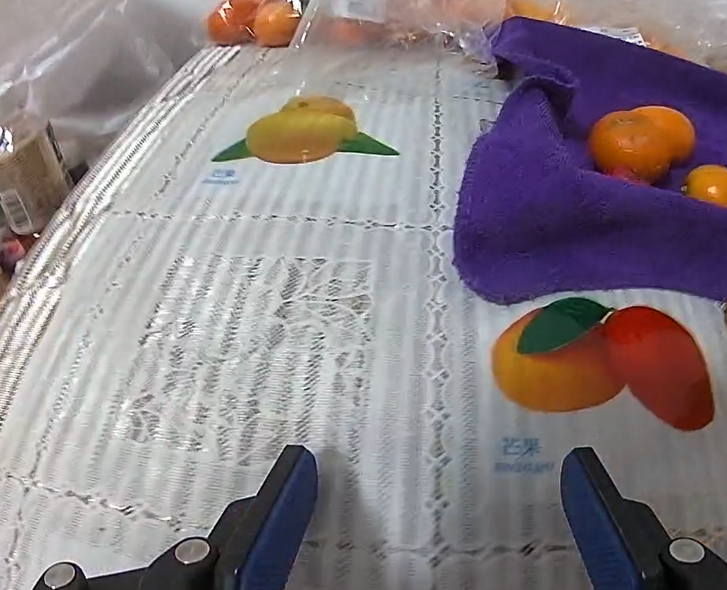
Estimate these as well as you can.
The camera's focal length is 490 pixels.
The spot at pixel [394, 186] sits 203 mm from the camera.
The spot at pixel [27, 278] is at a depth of 175 mm.
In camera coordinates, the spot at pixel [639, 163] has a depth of 185 mm.
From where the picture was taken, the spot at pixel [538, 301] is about 160 mm away.
